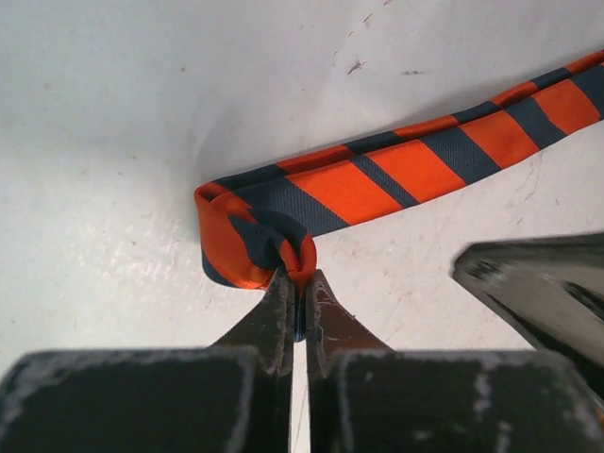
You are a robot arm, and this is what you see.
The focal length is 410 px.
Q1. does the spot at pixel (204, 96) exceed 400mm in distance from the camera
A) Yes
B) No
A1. B

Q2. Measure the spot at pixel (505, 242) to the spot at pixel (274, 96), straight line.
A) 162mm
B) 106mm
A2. B

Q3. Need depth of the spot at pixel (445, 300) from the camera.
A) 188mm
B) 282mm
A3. B

